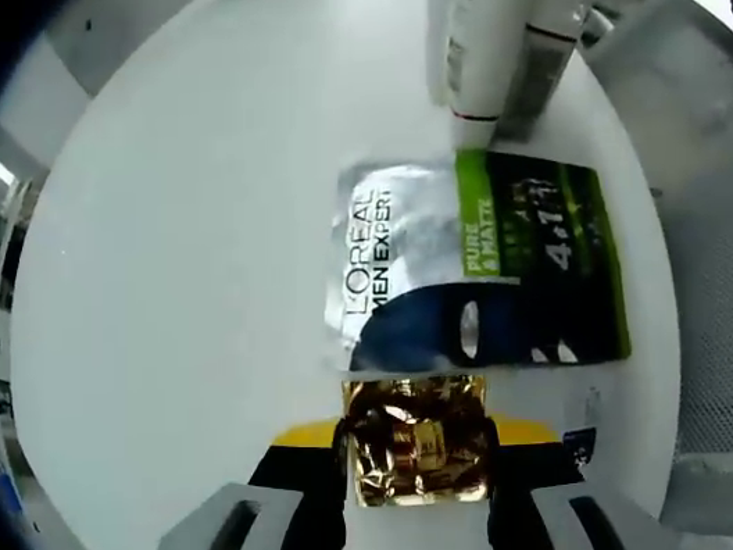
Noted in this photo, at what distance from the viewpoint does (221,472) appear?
0.397 ft

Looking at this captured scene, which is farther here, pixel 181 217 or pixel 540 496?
pixel 181 217

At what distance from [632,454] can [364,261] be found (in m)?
0.183

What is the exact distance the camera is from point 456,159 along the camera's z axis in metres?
0.149

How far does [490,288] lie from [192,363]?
0.164 metres

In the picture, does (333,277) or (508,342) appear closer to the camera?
(508,342)

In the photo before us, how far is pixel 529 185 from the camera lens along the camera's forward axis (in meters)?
0.137

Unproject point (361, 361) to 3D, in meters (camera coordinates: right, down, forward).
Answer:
(-0.003, 0.038, 0.126)

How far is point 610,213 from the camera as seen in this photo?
0.128 metres

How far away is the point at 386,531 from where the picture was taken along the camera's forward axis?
0.101 metres

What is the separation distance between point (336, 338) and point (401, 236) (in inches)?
2.22

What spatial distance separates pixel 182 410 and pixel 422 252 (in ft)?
0.533

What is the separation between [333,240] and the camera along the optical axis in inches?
5.77

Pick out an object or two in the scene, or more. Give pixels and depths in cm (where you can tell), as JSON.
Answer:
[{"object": "crinkled gold sachet", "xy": [417, 456], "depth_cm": 10.8}, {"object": "grey bottle", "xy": [551, 36]}, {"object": "white table", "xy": [183, 272], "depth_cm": 16.1}, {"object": "tall white tube", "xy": [478, 29]}]

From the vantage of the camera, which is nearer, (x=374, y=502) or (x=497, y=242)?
(x=374, y=502)

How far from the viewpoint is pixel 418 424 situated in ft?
0.372

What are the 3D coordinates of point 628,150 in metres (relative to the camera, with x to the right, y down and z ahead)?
(0.188, -0.100, 0.139)

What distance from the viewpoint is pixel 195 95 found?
0.233 metres
